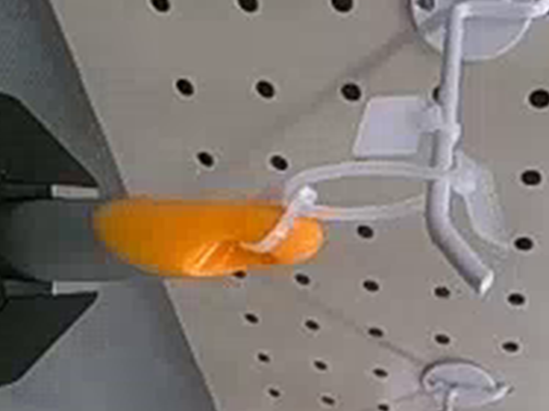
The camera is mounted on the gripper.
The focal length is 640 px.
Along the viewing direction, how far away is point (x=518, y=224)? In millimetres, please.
Looks like 213 mm.

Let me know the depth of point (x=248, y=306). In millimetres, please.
Point (x=248, y=306) sits about 287 mm away.

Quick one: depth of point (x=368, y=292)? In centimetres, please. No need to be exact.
Estimated at 26 cm.

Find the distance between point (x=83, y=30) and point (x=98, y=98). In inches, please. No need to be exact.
About 1 in.

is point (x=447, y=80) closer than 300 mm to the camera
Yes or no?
Yes.

